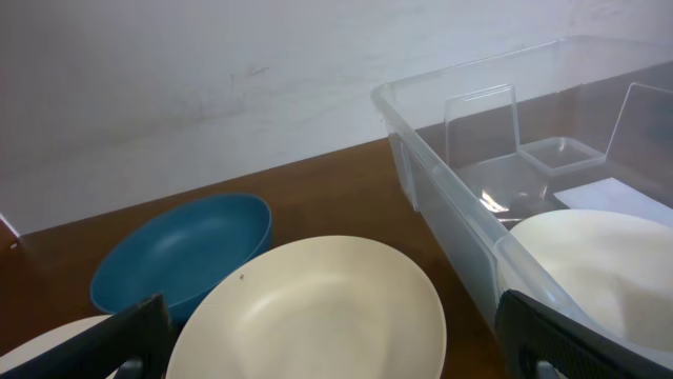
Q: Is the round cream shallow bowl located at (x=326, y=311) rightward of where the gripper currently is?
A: No.
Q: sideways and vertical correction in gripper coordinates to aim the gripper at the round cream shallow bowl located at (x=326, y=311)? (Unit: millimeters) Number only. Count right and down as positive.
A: [-10, 165]
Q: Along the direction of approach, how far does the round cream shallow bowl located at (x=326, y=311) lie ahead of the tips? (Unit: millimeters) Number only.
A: 161
